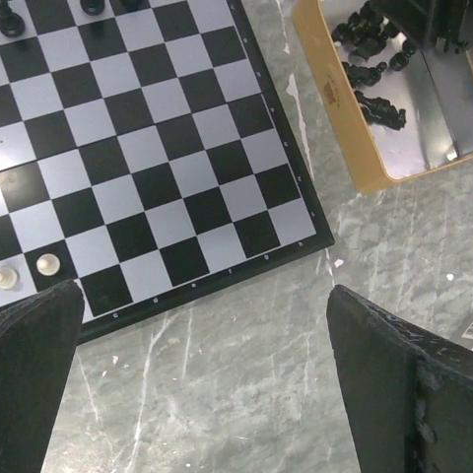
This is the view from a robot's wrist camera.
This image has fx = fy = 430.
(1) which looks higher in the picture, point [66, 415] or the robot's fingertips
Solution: In the picture, the robot's fingertips appear higher than point [66, 415].
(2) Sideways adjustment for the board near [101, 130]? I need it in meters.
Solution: From here, 0.090 m left.
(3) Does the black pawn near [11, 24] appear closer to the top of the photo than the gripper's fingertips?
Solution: Yes.
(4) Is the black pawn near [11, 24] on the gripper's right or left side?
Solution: The black pawn near [11, 24]? left.
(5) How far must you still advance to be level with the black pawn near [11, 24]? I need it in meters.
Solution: The black pawn near [11, 24]: 0.249 m.
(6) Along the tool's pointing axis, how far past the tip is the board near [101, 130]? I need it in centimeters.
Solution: Around 19.6 cm forward.
